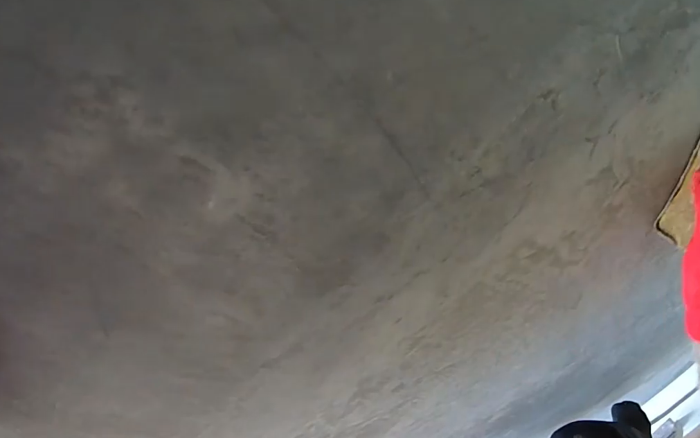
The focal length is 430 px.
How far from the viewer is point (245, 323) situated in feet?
0.612

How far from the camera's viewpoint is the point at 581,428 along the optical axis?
17.35 inches

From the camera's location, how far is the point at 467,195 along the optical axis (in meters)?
0.180

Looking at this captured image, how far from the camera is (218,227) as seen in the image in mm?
149

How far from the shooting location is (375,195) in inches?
6.44

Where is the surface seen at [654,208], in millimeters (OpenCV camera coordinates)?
(211, -14, 243)

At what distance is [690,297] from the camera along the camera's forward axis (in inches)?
8.66

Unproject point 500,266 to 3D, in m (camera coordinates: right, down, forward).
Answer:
(0.084, 0.026, 0.227)

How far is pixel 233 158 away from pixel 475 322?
0.638ft

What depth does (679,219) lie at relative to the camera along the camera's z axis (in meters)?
0.235

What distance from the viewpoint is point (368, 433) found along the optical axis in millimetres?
331

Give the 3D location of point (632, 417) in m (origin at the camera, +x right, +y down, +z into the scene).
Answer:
(0.614, 0.441, 0.717)

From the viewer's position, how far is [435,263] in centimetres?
20.5
